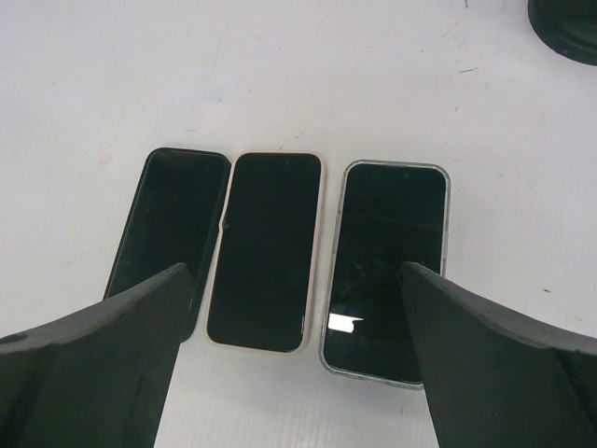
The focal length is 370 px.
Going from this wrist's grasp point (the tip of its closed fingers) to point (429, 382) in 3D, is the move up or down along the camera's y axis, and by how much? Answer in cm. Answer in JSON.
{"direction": "down", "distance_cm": 3.2}

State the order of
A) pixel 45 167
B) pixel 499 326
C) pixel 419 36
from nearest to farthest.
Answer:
pixel 499 326 < pixel 419 36 < pixel 45 167

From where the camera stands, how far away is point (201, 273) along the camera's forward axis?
0.267 m

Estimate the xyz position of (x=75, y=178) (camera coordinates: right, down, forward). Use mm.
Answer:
(-202, -45, 325)

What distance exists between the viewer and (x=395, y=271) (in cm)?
24.2

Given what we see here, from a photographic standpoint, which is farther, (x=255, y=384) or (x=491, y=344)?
(x=255, y=384)

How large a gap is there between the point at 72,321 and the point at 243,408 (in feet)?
0.608

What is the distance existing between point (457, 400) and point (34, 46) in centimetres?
49.6

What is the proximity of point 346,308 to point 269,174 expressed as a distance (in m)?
0.116

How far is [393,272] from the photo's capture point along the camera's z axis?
0.243m

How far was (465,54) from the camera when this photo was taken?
0.289m

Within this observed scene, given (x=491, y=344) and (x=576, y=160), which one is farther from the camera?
(x=576, y=160)

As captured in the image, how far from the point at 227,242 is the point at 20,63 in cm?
32.4

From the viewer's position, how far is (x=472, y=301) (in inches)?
3.93

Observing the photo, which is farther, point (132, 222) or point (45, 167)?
point (45, 167)

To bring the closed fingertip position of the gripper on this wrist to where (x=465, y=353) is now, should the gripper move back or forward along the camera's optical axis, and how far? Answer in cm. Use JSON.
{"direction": "back", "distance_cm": 5.7}

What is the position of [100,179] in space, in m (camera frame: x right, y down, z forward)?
(-0.176, -0.044, 0.319)

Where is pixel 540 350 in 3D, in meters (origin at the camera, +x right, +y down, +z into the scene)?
(0.043, 0.022, 0.064)

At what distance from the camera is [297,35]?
325 mm

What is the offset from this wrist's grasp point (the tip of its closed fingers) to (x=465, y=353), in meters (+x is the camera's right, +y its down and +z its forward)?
(0.044, 0.014, -0.057)

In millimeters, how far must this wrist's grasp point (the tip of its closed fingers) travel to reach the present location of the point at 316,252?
106

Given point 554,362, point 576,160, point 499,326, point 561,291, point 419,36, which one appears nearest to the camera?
point 554,362

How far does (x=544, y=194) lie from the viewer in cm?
24.8

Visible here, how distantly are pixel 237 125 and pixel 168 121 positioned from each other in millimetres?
66

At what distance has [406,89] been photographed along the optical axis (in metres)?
0.290

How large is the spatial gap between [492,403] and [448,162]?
217 mm

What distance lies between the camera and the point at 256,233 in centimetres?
26.8
